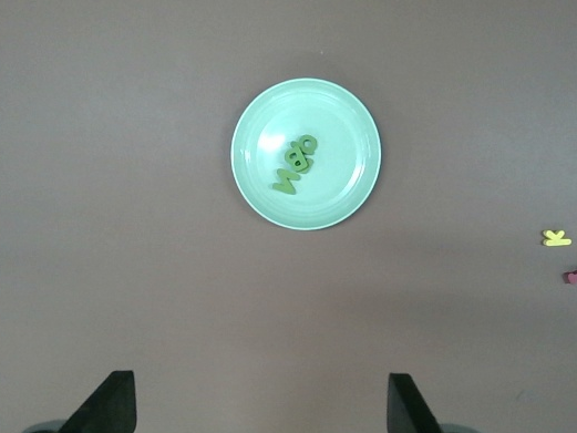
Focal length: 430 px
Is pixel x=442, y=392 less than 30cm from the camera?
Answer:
No.
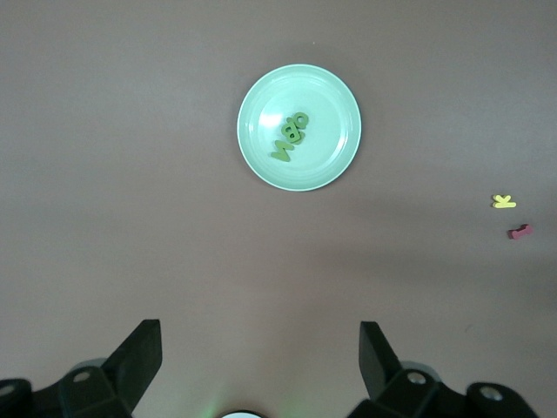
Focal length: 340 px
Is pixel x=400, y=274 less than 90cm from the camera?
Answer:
Yes.
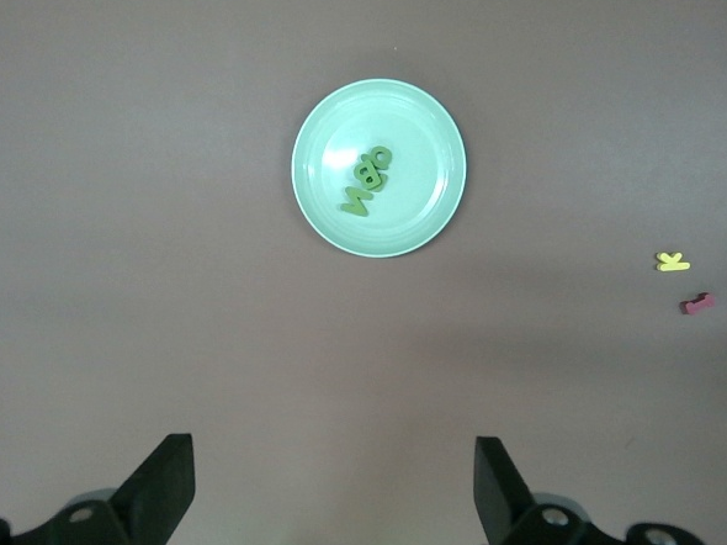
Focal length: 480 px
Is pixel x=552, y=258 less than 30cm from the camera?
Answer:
No.
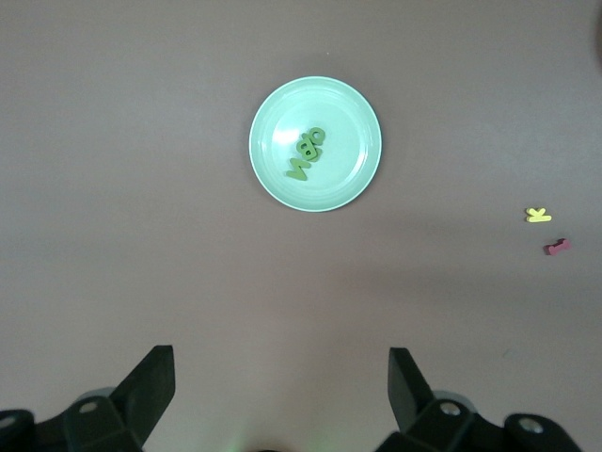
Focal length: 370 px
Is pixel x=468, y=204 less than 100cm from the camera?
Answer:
Yes.
